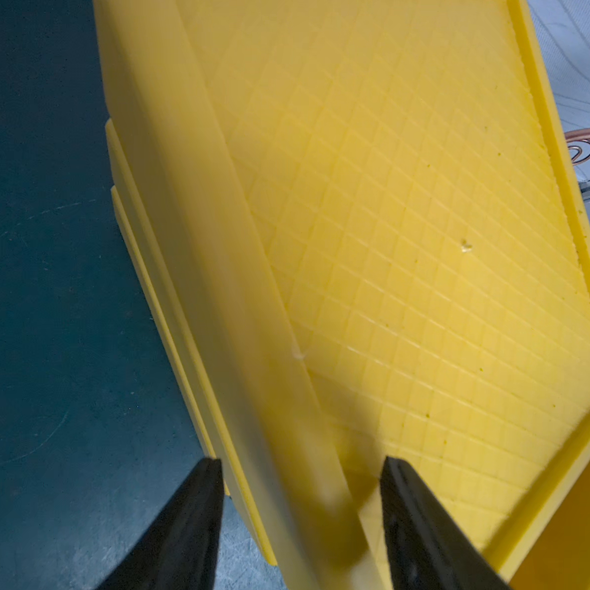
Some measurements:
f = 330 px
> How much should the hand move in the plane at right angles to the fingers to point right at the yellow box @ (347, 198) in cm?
right: 1.2, then up: 6.6
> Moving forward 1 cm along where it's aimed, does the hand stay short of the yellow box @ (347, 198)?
yep
